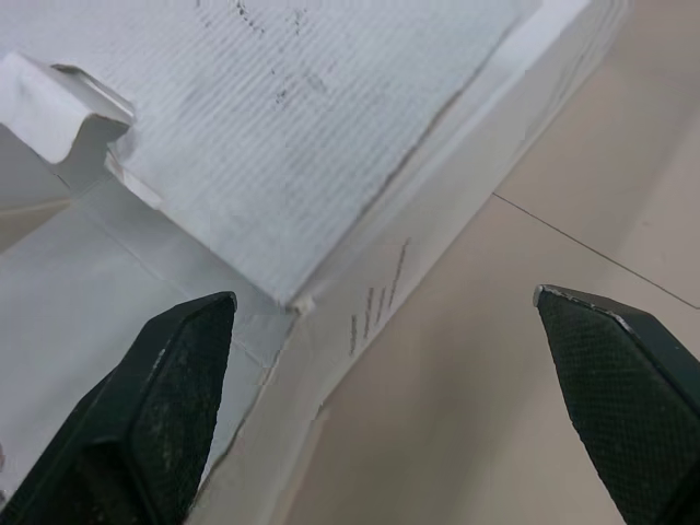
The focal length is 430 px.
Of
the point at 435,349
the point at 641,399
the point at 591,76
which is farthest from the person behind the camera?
the point at 591,76

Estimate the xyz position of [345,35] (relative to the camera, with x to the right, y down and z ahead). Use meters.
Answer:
(-0.002, -0.048, 0.089)

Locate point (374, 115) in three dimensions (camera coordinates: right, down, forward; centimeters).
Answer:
(0.4, -2.8, 8.2)

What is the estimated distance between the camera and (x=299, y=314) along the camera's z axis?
0.08 metres

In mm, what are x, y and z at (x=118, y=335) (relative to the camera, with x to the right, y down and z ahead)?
(-89, 27, 162)

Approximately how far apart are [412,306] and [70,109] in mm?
124

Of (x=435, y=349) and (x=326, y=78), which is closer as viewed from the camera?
(x=326, y=78)

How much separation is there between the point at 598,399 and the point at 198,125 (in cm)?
9.1

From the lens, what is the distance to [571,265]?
0.579 feet

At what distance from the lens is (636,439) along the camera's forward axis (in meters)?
0.07

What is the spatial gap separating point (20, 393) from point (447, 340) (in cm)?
15.5

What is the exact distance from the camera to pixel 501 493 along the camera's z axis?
0.13 meters

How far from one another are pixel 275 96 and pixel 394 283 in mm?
74

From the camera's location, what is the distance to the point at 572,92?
0.724 ft

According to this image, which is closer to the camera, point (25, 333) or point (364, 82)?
point (364, 82)

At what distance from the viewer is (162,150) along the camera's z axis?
3.36 inches

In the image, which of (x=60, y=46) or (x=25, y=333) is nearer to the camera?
(x=60, y=46)

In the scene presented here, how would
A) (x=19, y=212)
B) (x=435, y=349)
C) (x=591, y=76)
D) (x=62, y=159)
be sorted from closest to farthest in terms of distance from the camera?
1. (x=62, y=159)
2. (x=435, y=349)
3. (x=19, y=212)
4. (x=591, y=76)

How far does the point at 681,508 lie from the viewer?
6.0 cm

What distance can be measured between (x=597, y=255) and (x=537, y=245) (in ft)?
0.08

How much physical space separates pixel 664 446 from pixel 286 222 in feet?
0.22

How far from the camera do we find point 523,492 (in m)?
0.13

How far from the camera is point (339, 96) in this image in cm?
8.3
